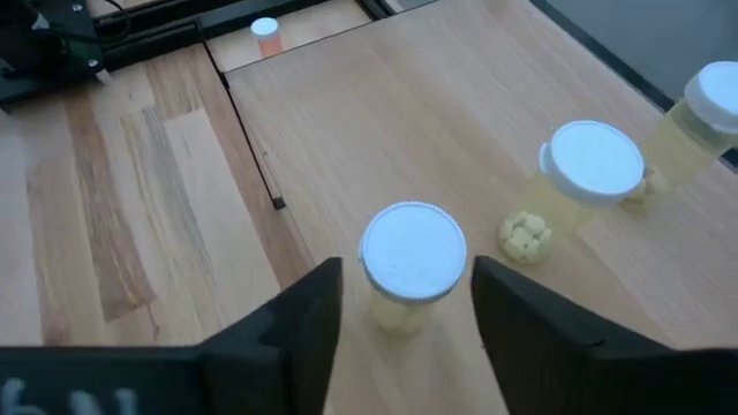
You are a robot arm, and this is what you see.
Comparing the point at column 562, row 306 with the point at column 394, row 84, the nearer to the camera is the point at column 562, row 306.
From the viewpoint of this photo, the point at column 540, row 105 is 19.8 cm away.
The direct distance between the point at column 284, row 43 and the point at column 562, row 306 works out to 45.0 cm.
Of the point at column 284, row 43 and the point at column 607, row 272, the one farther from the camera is the point at column 284, row 43.
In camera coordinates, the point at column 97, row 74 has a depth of 39.7 cm.
